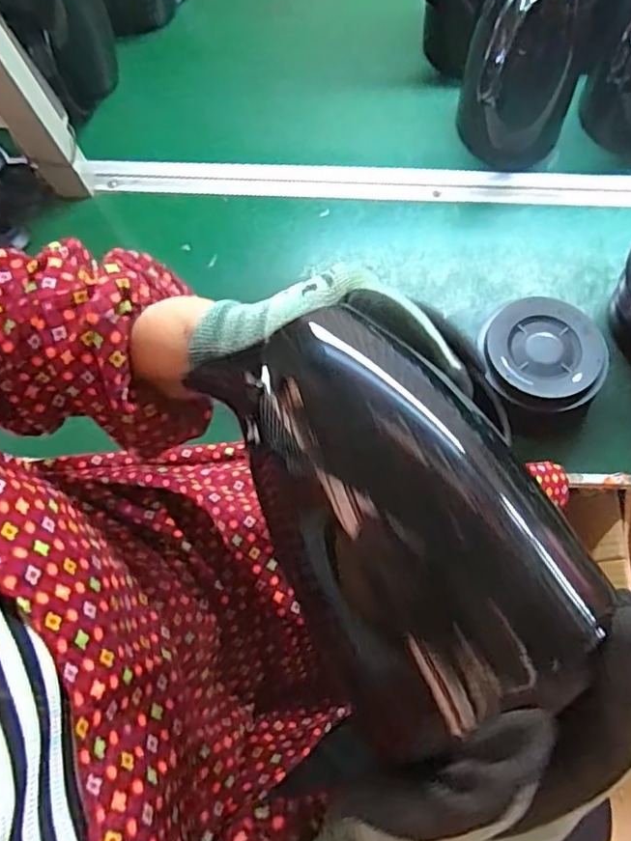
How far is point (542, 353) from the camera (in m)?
0.55
